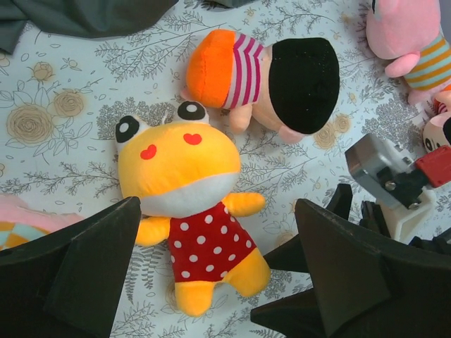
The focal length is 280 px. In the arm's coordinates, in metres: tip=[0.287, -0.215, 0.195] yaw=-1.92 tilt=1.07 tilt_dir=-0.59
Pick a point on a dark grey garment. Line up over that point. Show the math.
Dark grey garment: at (91, 19)
Going straight down, the gripper lands at: (172, 206)
Error right in the picture ~ -0.077 m
Error up in the picture ~ 0.188 m
Picture right, in the arm's axes = (cos(yaw), sin(yaw)) = (cos(-1.92), sin(-1.92)) = (-0.342, -0.940)
Picture up, in the arm's axes = (-sin(yaw), cos(yaw)) = (0.940, -0.342)
Move = error right * picture right + error up * picture up = -0.077 * (-0.342, -0.940) + 0.188 * (0.940, -0.342) = (0.203, 0.008) m
New position = tip + move = (0.287, -0.215) + (0.203, 0.008) = (0.490, -0.207) m
Length of the move = sqrt(0.203**2 + 0.008**2) = 0.203 m
Lined up to begin with (within 0.02 m)? 0.203 >= 0.02, so no
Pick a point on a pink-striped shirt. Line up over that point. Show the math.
Pink-striped shirt: at (246, 77)
Going straight down, the gripper lands at: (172, 206)
Error right in the picture ~ 0.073 m
Error up in the picture ~ 0.133 m
Picture right, in the arm's axes = (cos(yaw), sin(yaw)) = (cos(-1.92), sin(-1.92)) = (-0.342, -0.940)
Picture up, in the arm's axes = (-sin(yaw), cos(yaw)) = (0.940, -0.342)
Move = error right * picture right + error up * picture up = 0.073 * (-0.342, -0.940) + 0.133 * (0.940, -0.342) = (0.100, -0.114) m
New position = tip + move = (0.287, -0.215) + (0.100, -0.114) = (0.387, -0.329) m
Length of the move = sqrt(0.100**2 + (-0.114)**2) = 0.152 m
Lined up to begin with (within 0.02 m)? 0.152 >= 0.02, so no
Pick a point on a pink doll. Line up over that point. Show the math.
Pink doll: at (404, 35)
Going straight down, the gripper lands at: (172, 206)
Error right in the picture ~ 0.334 m
Error up in the picture ~ 0.251 m
Picture right, in the arm's axes = (cos(yaw), sin(yaw)) = (cos(-1.92), sin(-1.92)) = (-0.342, -0.940)
Picture up, in the arm's axes = (-sin(yaw), cos(yaw)) = (0.940, -0.342)
Move = error right * picture right + error up * picture up = 0.334 * (-0.342, -0.940) + 0.251 * (0.940, -0.342) = (0.122, -0.400) m
New position = tip + move = (0.287, -0.215) + (0.122, -0.400) = (0.409, -0.615) m
Length of the move = sqrt(0.122**2 + (-0.400)**2) = 0.418 m
Lined up to begin with (within 0.02 m)? 0.418 >= 0.02, so no
